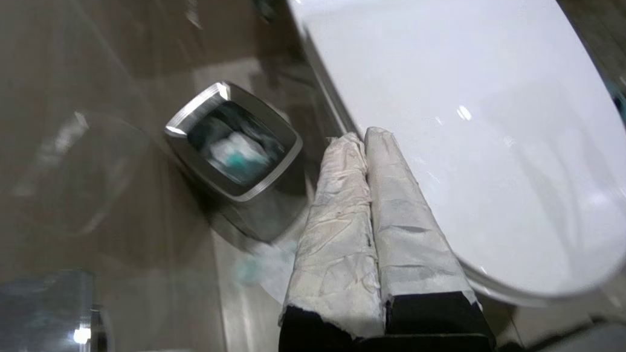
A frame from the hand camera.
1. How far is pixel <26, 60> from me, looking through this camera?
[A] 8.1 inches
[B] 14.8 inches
B
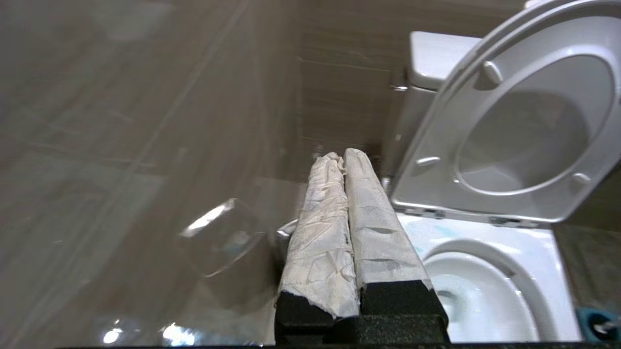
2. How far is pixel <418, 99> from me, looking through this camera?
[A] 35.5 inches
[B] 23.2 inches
B
